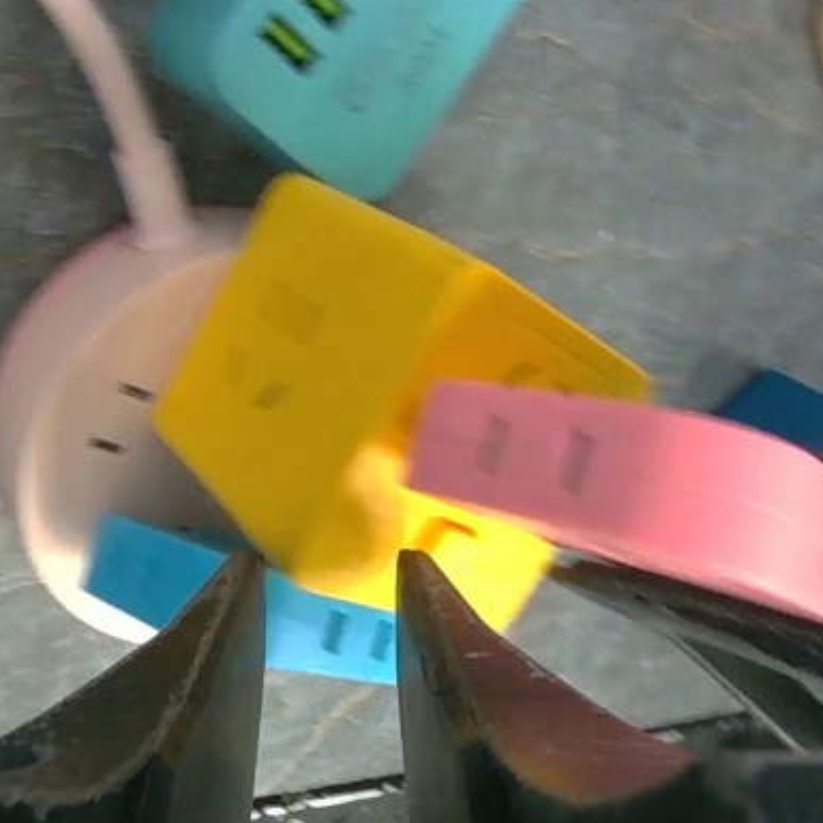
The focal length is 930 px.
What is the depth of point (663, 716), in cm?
46.2
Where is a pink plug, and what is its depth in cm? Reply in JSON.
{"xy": [661, 489], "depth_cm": 10.3}
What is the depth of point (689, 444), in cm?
10.3
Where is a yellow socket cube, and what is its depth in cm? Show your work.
Position in the image: (358, 313)
Edges: (291, 575), (478, 260)
Apparent size = sqrt((478 - 291)^2 + (575 - 260)^2) = 366 px
Physical size: about 5.7 cm
Distance = focal length * physical size / apparent size = 930 * 5.7 / 366 = 14.5 cm
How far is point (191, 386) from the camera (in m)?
0.173
